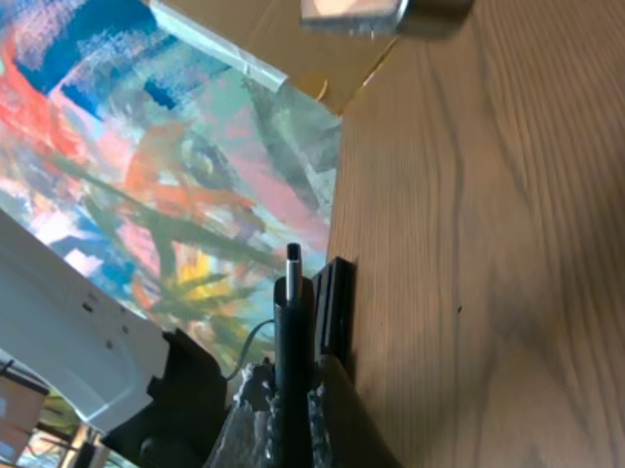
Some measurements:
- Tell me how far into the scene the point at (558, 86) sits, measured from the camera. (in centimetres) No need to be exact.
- 35cm
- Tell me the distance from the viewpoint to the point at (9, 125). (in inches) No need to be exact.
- 36in
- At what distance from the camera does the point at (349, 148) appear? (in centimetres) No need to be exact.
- 68cm
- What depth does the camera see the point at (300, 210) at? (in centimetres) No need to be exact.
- 99cm
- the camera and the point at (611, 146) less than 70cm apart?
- yes
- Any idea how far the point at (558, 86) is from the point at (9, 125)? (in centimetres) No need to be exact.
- 96cm
